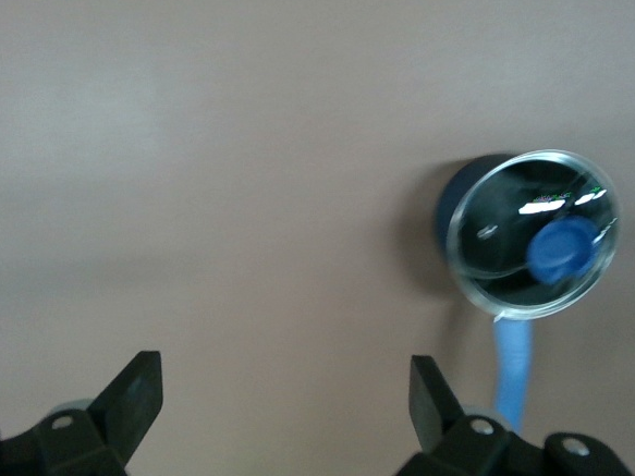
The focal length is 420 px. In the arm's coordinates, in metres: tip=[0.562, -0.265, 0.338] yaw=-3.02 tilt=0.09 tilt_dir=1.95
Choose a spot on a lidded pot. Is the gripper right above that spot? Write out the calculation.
Lidded pot: pixel (458, 198)
Spot straight below the gripper: (297, 220)
Error right in the picture: about 0.167 m
Error up in the picture: about 0.032 m
Picture right, in the arm's axes = (cos(yaw), sin(yaw)) = (cos(-3.02), sin(-3.02)) = (-0.993, -0.121)
Picture up, in the arm's axes = (-sin(yaw), cos(yaw)) = (0.121, -0.993)
Move = error right * picture right + error up * picture up = 0.167 * (-0.993, -0.121) + 0.032 * (0.121, -0.993) = (-0.162, -0.052) m
Goal = tip + move = (0.562, -0.265) + (-0.162, -0.052) = (0.400, -0.317) m
Distance to move = sqrt((-0.162)^2 + (-0.052)^2) = 0.170 m
Lined up (within 0.02 m)? 0.170 >= 0.02, so no
